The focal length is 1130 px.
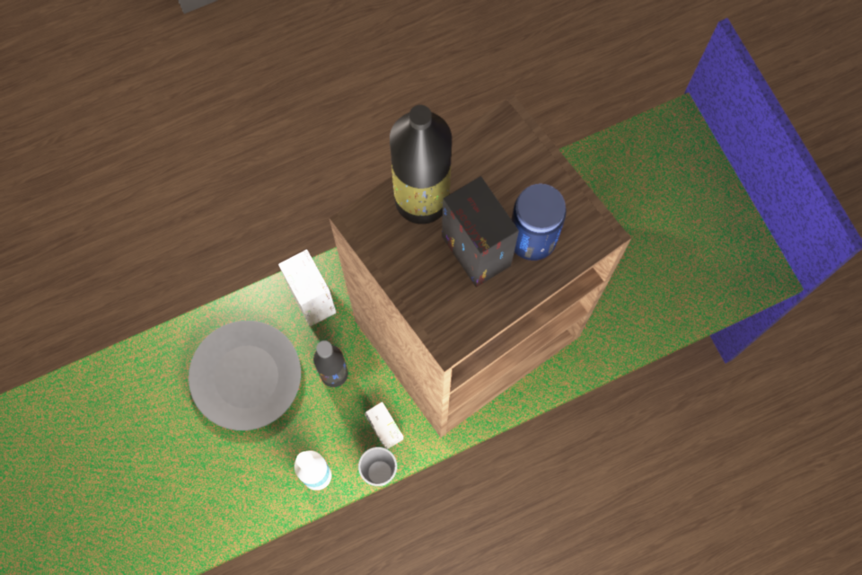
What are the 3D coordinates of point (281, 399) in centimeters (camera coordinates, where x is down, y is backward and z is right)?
(23.4, -235.7, -31.3)

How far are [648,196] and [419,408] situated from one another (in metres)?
0.70

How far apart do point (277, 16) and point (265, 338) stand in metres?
1.38

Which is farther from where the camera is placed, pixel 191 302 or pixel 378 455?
pixel 191 302

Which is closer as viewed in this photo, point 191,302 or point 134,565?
point 134,565

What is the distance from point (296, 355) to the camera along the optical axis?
7.782 feet

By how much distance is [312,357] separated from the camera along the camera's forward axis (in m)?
2.40

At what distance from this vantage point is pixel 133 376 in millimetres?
2384

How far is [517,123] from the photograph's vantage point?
183.9 cm

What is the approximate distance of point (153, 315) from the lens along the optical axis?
123.78 inches

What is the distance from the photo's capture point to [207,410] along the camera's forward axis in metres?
2.34

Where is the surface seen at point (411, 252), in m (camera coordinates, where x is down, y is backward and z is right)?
(-0.056, -1.777, -0.030)

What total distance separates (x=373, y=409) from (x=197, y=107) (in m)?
1.40

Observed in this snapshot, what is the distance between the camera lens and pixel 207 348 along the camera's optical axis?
2.38 metres

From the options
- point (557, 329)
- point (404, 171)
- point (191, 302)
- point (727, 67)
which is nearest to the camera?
point (404, 171)

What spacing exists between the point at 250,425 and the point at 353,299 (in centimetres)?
36.9

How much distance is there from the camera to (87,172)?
10.711ft

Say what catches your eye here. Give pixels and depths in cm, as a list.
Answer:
- jar [538,221]: 163.8 cm
- bottle [420,164]: 156.3 cm
